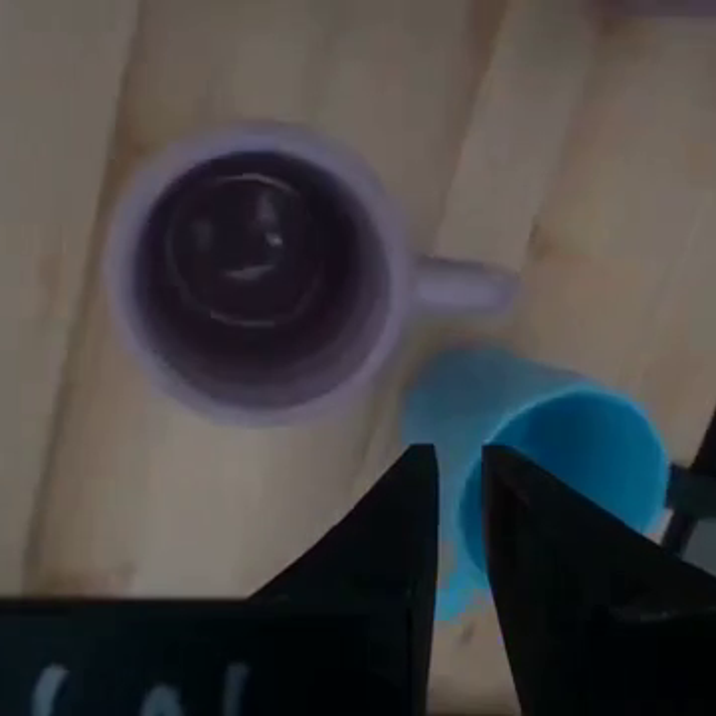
[request] If y grows downward from the top of the photo, does the handle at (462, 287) have a bigger y than the blue mug?
[A] yes [B] no
[reply] B
[request] If you convert top-origin pixel y to y-up coordinates using y' = height - y, which has the larger y', the blue mug or the handle?
[A] the blue mug [B] the handle
[reply] B
[request] If the robot shifts sideways to the camera's right, does it go toward or away from the blue mug?
[A] away from [B] toward
[reply] B
